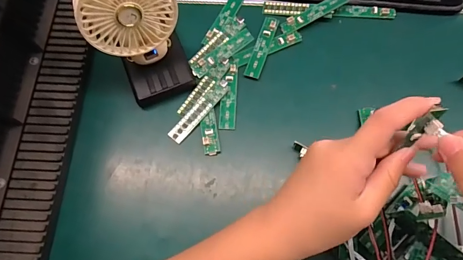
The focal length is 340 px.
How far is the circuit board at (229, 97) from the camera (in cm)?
38.1
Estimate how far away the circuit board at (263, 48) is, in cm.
40.0
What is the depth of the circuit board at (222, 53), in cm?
40.1
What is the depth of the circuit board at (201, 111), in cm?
37.4
